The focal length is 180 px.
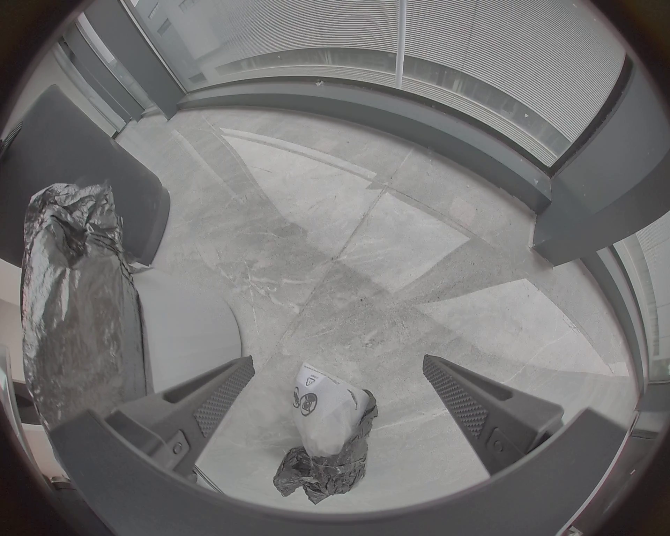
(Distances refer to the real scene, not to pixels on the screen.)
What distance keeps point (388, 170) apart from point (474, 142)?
15.8 cm

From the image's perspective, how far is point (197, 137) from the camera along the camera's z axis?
403 millimetres

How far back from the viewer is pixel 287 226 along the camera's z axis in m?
0.27

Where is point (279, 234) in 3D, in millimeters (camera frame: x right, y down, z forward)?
(-84, -52, 267)

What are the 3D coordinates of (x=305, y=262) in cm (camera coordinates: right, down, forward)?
(-4.0, -1.0, 25.0)

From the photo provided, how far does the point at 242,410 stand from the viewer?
21.0 centimetres

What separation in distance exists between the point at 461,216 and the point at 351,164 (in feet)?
0.64

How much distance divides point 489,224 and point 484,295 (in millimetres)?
112

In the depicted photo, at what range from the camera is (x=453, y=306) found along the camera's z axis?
20.8cm

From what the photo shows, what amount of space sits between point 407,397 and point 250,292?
0.840ft

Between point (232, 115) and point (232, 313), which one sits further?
point (232, 115)

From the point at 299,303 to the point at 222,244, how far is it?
0.17 m

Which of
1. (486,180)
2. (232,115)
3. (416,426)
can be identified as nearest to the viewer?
(416,426)

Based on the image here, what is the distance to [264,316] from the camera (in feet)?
0.79

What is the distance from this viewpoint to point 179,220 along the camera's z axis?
1.032 feet

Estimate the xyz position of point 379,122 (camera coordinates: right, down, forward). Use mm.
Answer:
(84, -277, 281)

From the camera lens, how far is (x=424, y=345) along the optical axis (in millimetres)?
203

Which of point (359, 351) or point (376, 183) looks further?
point (376, 183)

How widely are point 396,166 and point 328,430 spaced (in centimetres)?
35.9

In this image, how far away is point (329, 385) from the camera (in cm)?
16.9

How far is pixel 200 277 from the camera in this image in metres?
0.27

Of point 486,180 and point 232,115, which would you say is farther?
point 232,115

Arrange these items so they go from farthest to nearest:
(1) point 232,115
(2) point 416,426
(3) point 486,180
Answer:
(1) point 232,115 → (3) point 486,180 → (2) point 416,426
